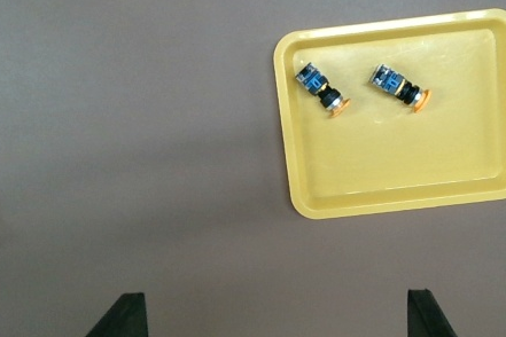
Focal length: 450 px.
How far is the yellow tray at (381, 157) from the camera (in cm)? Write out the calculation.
Physical size ≈ 26.3 cm
Edge pixels: (394, 21), (415, 208)
Size in pixels = √((415 − 394)² + (208 − 21)²) = 188 px
Distance = focal length × physical size / size in pixels = 450 × 26.3 / 188 = 63.0 cm
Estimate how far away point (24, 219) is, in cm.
66.8
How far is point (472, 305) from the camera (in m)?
0.68
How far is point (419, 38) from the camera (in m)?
0.62
